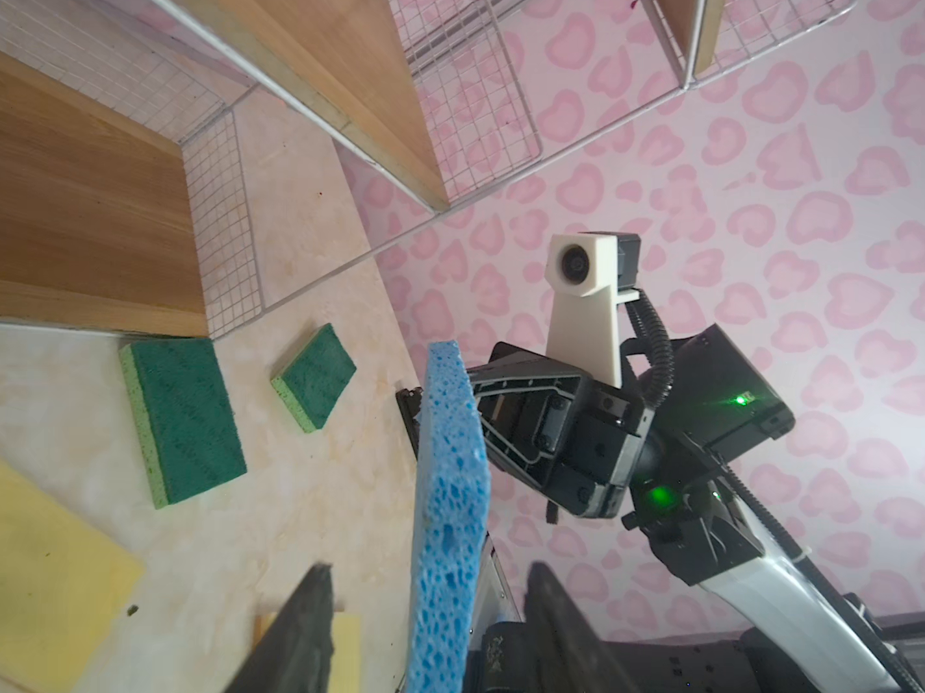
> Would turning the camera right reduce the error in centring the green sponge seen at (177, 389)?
no
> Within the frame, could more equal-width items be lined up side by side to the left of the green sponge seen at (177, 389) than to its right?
no
